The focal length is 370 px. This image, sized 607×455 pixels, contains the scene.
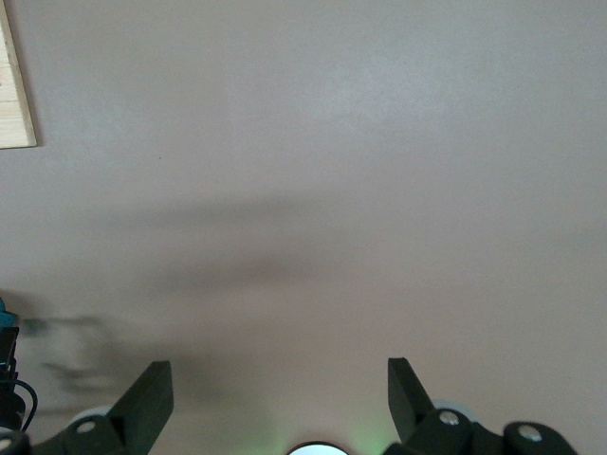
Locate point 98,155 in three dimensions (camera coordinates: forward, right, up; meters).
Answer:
(0.550, -0.314, 0.110)

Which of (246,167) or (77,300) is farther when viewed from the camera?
(77,300)

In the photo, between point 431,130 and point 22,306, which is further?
point 22,306

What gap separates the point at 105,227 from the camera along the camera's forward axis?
1.894 ft

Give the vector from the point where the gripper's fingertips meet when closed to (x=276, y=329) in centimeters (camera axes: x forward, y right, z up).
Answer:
(44.5, -3.8, -10.7)

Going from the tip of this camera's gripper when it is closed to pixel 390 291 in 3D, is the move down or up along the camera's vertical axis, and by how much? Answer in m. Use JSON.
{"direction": "down", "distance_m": 0.040}

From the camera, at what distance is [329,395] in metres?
0.64

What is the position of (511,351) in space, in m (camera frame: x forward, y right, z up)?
(0.601, 0.340, -0.202)

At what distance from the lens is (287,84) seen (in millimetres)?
515

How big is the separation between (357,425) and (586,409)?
39.1 cm

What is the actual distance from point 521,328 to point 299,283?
36.8 centimetres

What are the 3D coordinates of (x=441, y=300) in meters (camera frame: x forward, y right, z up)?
(0.585, 0.217, -0.115)

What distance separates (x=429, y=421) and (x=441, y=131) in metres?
0.49

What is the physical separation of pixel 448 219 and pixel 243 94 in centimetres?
35.3

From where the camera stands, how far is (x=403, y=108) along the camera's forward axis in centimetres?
51.7

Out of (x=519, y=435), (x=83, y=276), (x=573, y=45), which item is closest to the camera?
(x=519, y=435)

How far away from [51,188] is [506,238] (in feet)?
2.31

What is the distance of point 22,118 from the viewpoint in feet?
1.72

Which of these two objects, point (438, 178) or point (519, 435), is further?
point (438, 178)

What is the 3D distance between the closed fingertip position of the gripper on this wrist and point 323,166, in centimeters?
40.8

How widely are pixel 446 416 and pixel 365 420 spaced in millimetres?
617

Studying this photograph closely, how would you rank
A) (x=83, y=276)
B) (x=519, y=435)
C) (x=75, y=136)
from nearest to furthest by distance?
1. (x=519, y=435)
2. (x=75, y=136)
3. (x=83, y=276)

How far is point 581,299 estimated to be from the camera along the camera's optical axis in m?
0.57

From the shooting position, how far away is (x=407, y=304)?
23.18 inches

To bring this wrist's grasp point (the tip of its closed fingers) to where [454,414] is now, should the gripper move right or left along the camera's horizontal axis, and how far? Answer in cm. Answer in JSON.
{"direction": "right", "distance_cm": 5.3}

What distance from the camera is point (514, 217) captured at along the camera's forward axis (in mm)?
548

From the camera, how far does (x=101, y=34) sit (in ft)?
1.67
